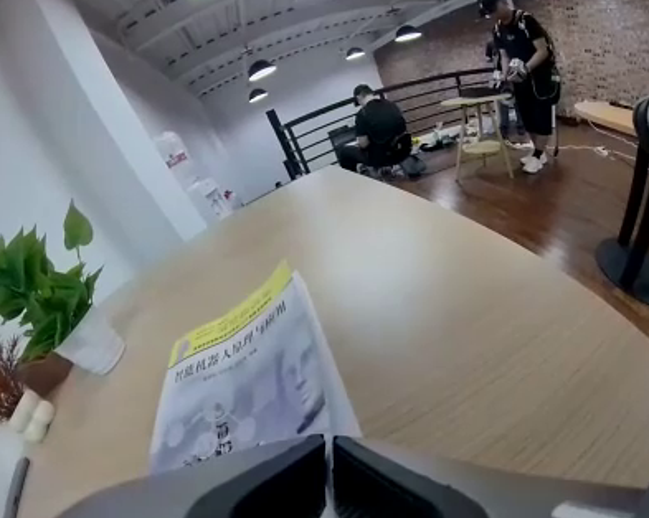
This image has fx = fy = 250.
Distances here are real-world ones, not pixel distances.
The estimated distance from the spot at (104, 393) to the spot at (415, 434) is 17.4 inches.
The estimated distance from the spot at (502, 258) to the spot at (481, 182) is 95.2 inches.
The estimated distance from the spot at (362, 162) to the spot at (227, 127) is 149.2 inches.
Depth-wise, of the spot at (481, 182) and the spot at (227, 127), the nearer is the spot at (481, 182).
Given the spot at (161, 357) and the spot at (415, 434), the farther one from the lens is the spot at (161, 357).
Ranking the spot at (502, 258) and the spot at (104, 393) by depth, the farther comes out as the spot at (104, 393).
